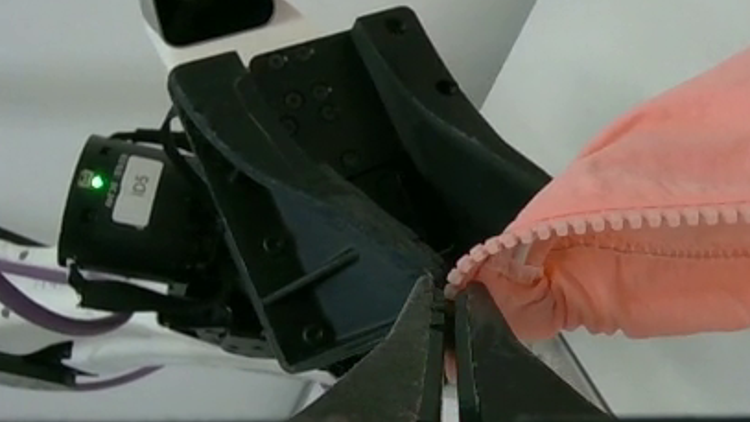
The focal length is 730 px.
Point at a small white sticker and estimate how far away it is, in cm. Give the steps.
Location: (137, 185)
Endpoints: (128, 224), (145, 157)
Span in the image = √((145 − 128)² + (224 − 157)²) = 69 px
True span ≈ 2.7 cm
Distance = focal length × true span ÷ span in the image = 730 × 2.7 ÷ 69 = 28.6 cm
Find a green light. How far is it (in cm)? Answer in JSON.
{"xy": [98, 181], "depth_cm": 27.9}
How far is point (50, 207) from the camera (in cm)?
78.8
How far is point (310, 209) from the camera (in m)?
0.194
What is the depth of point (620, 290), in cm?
18.4
